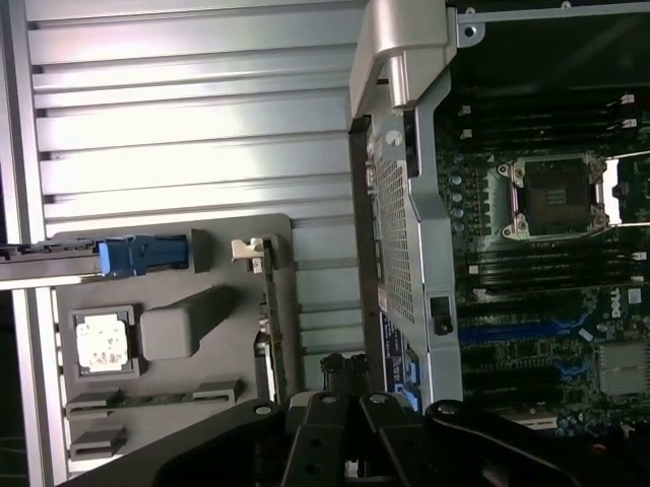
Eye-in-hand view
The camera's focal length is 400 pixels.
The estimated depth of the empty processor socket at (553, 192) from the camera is 35.4 centimeters.
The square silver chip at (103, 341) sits 34.8 centimeters from the camera.
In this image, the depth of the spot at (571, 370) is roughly 34.6 centimeters.
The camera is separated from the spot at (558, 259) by 35.5 centimeters.
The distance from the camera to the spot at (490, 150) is 35.3 centimeters.
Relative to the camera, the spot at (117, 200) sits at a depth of 37.2 centimeters.
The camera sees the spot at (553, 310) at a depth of 35.7 centimeters.
